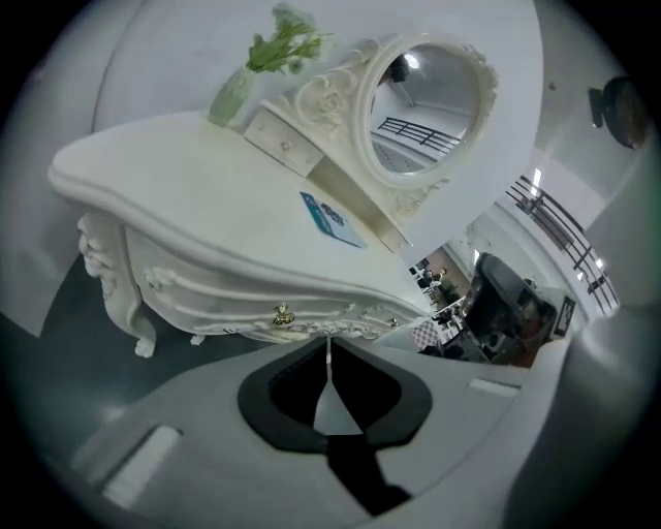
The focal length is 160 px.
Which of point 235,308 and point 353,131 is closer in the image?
point 235,308

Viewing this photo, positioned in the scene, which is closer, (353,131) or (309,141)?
(309,141)

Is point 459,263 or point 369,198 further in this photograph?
point 459,263

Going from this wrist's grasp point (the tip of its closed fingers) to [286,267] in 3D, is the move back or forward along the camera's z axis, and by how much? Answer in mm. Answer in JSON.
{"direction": "forward", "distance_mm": 34}

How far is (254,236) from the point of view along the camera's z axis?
0.137 meters

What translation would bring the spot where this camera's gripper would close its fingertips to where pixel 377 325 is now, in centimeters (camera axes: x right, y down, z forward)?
(15.6, 16.8, 39.6)

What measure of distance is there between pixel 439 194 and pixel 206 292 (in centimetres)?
93.9

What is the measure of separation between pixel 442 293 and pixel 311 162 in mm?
7196

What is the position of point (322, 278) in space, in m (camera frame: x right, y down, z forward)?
(-0.009, 0.018, 0.174)

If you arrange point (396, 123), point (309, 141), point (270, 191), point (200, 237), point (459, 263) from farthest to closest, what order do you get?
point (459, 263)
point (396, 123)
point (309, 141)
point (270, 191)
point (200, 237)

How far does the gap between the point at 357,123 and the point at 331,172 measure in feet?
0.581

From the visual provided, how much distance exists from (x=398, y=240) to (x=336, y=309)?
1.546 feet

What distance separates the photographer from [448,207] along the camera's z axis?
0.750m

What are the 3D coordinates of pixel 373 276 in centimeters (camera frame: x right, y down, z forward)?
(8.5, 2.8, 30.1)

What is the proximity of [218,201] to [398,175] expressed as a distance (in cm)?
63.9

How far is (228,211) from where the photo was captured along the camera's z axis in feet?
0.427

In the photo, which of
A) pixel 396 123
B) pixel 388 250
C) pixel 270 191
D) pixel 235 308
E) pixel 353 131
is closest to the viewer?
pixel 235 308

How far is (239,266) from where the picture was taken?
0.368 feet

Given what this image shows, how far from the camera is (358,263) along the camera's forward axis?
0.918 ft

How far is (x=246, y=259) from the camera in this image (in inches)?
4.59

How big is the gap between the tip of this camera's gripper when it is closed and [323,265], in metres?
0.098

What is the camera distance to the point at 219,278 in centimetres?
12.0

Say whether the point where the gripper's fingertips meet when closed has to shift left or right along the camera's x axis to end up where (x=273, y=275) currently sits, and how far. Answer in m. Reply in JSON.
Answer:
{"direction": "left", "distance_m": 0.058}

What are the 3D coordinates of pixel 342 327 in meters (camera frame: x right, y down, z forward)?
(0.035, 0.191, 0.437)

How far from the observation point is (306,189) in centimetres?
32.0

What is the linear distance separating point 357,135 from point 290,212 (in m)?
0.392

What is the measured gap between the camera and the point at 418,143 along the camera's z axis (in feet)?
11.571
